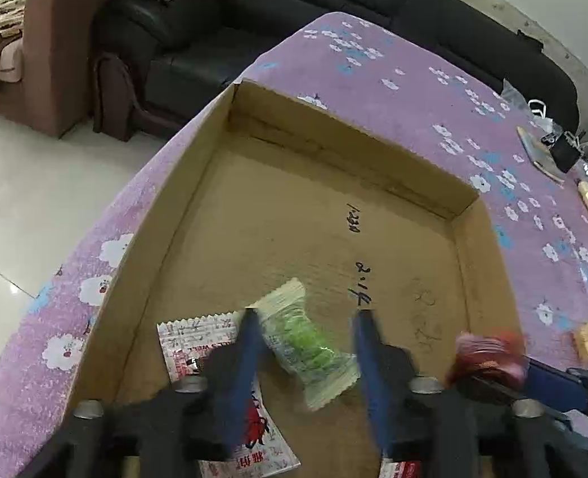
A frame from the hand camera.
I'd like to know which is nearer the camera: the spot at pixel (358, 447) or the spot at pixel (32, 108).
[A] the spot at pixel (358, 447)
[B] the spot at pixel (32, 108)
A
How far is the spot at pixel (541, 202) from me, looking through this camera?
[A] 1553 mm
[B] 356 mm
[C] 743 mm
B
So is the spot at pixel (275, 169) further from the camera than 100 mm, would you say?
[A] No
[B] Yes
B
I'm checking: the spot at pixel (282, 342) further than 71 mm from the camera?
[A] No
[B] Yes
B
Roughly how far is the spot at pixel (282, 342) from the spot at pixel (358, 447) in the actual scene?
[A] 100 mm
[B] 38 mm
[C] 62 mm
C
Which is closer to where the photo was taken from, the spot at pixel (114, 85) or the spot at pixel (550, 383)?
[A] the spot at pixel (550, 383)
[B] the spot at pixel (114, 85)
A
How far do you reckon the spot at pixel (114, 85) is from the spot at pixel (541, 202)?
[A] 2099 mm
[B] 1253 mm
B
